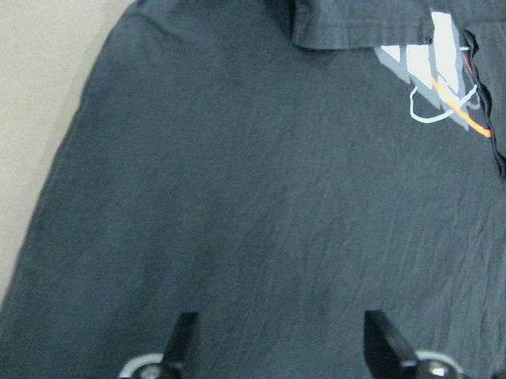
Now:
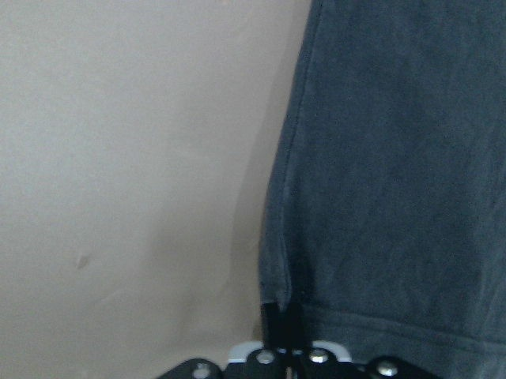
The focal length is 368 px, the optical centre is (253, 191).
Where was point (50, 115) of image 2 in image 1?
out of view
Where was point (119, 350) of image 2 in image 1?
out of view
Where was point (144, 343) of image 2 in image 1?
out of view
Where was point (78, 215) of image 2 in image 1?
out of view
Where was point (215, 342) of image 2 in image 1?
out of view
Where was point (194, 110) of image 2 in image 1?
out of view
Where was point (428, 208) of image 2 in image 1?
out of view
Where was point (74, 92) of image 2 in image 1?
out of view
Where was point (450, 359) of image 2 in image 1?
out of view
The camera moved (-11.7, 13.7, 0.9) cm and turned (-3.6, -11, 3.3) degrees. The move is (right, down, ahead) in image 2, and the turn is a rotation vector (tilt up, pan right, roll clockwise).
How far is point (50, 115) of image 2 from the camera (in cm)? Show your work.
Same point in image 1: out of view, so can't triangulate
Depth by eye ≈ 12.3 cm
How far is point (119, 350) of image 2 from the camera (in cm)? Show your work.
Same point in image 1: out of view, so can't triangulate
Depth by eye ≈ 12.5 cm
